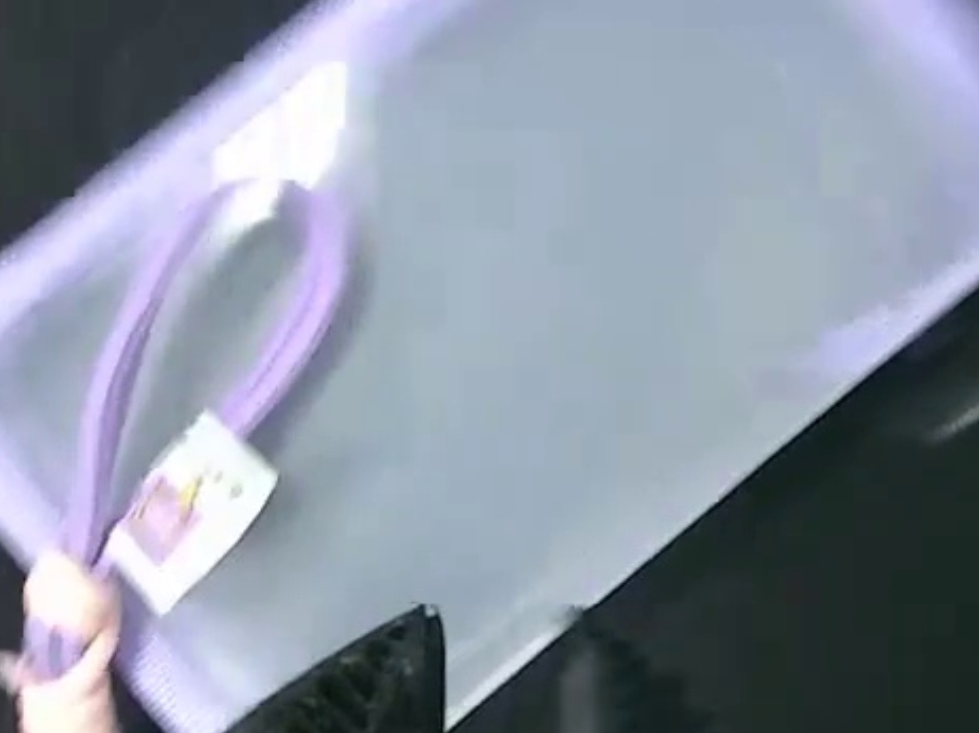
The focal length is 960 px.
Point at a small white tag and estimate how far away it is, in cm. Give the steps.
Pixel: (210, 481)
Edges: (129, 583), (245, 445)
Size in the image = sqrt((245 - 129)^2 + (583 - 445)^2) = 180 px
Real size: about 3.8 cm
Distance = focal length * real size / size in the image = 960 * 3.8 / 180 = 20.3 cm
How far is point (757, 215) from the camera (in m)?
0.203
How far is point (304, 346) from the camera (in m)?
0.195
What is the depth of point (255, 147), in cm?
19.4
